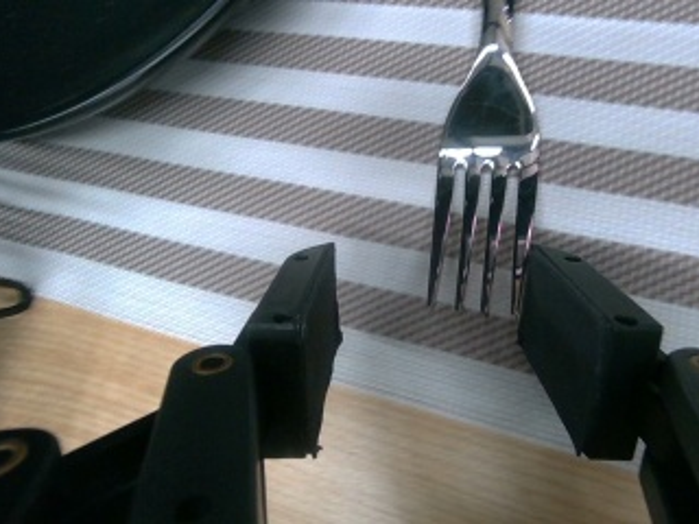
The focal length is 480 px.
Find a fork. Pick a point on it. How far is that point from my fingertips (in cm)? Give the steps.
Where the fingertips would meet: at (421, 289), depth ≈ 11.2 cm
Fork: at (488, 147), depth ≈ 11.2 cm
Forward = object depth − fingertip depth = 11.2 − 11.2 = 0.0 cm
Right of the fingertips ≈ 1.6 cm
Down from the fingertips ≈ -3.3 cm
Distance = √(forward² + right² + down²) = √(0.0² + 1.6² + (-3.3)²) = 3.7 cm
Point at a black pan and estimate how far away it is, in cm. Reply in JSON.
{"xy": [31, 62], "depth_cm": 14.8}
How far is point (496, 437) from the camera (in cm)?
10.8
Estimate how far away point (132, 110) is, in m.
0.150
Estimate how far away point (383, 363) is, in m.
0.117
